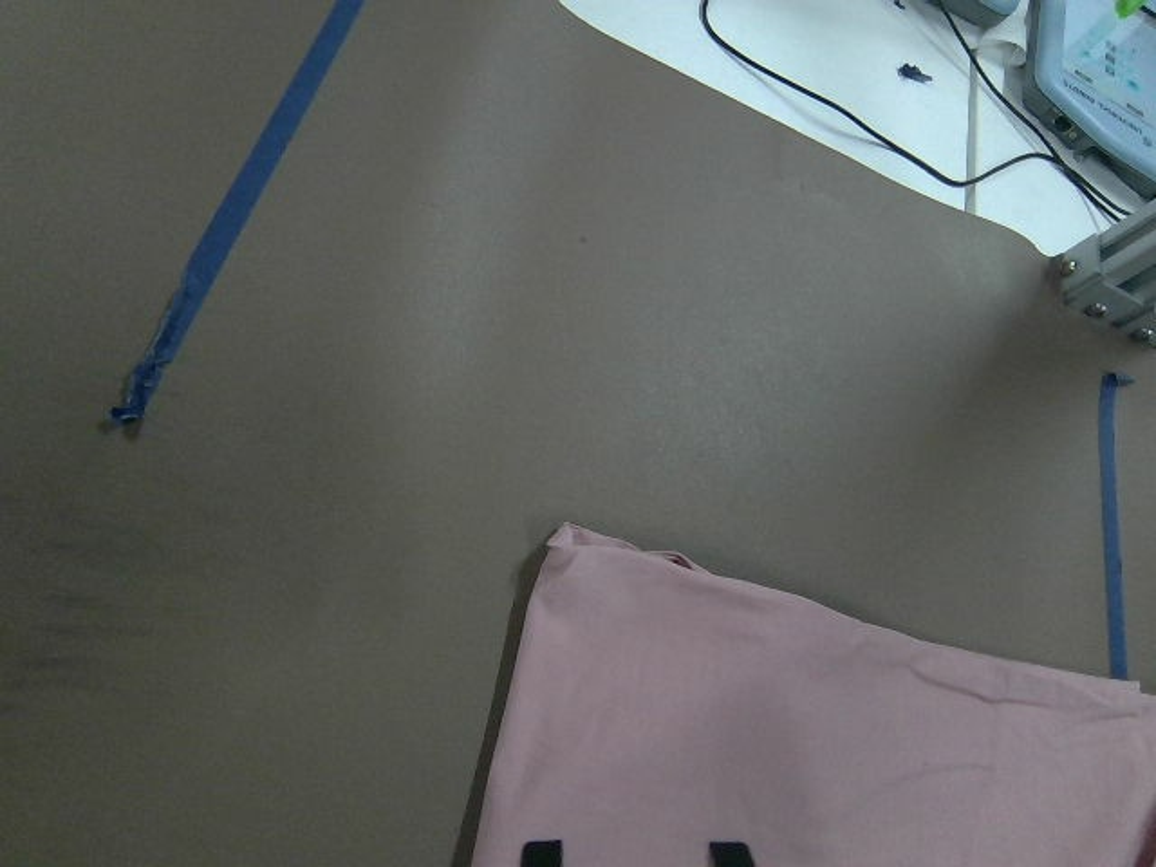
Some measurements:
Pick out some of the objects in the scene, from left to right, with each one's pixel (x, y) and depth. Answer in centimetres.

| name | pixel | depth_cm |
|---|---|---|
| blue tape strip | [214, 248] | 28.4 |
| pink cloth | [660, 708] | 28.0 |
| gray electronic device | [1090, 76] | 68.3 |
| metal bracket | [1109, 277] | 41.0 |
| blue tape strip | [1111, 382] | 42.6 |

